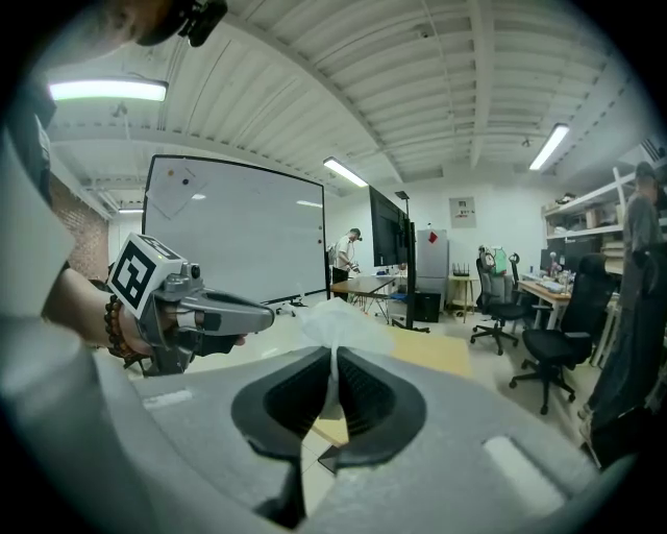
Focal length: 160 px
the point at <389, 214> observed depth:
144.1 centimeters
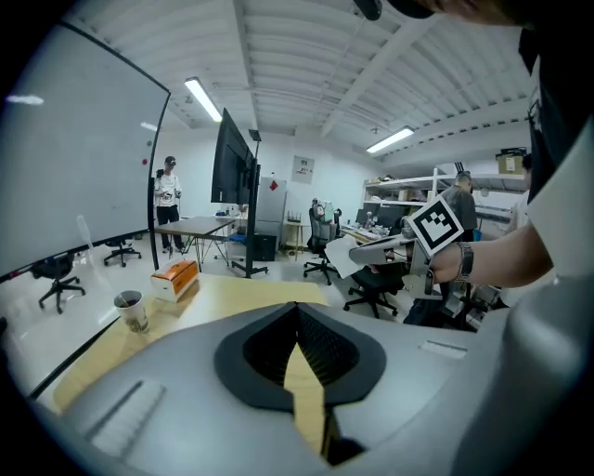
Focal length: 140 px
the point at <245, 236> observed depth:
154.1 centimeters
